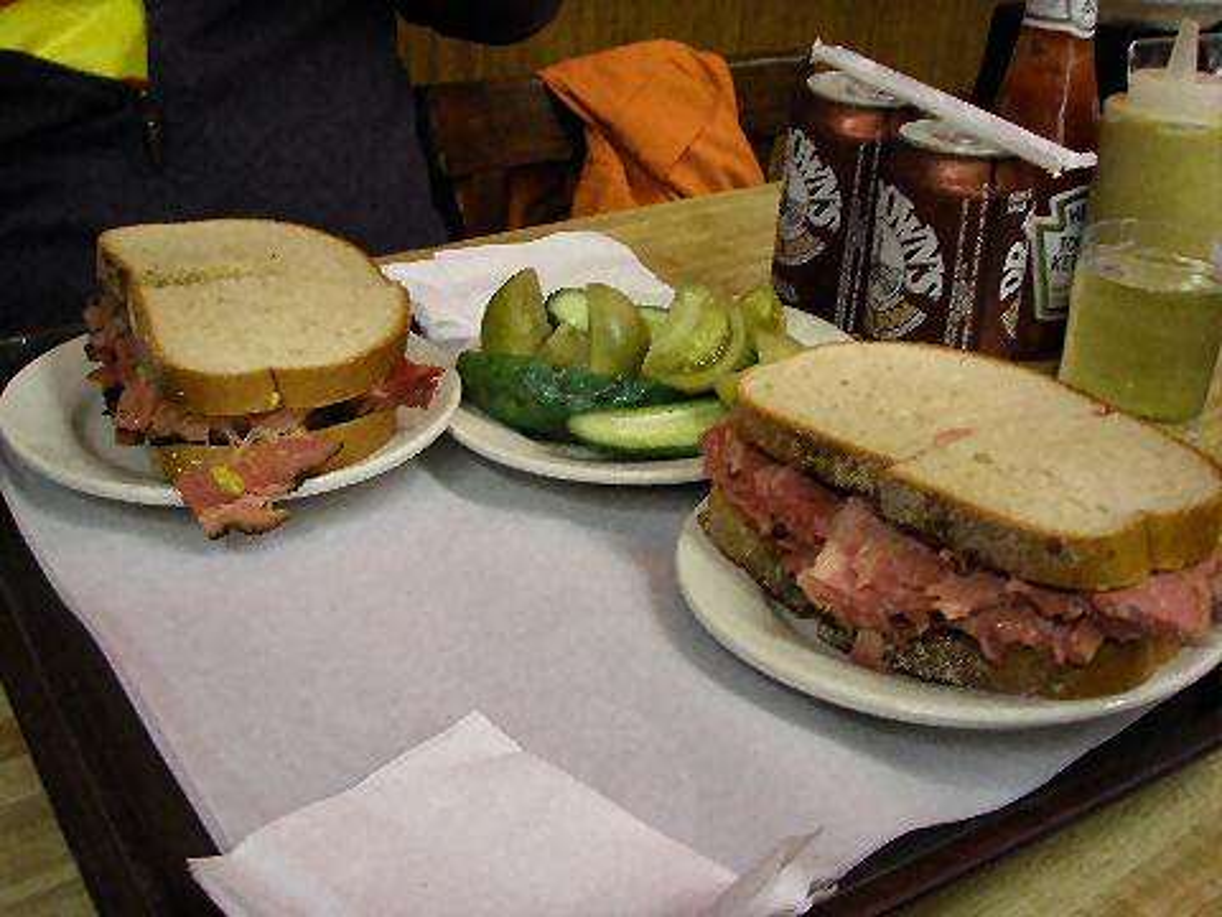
Distance of the plate of pickles at (614,375) relative to the white plate at (594,462) (metres)? 0.044 metres
Need to know how long the plate of pickles at (614,375) is before moving on. (Unit: metres) 0.162 metres
Quick question, how long is the white plate at (594,462) (metres)? 0.157 metres
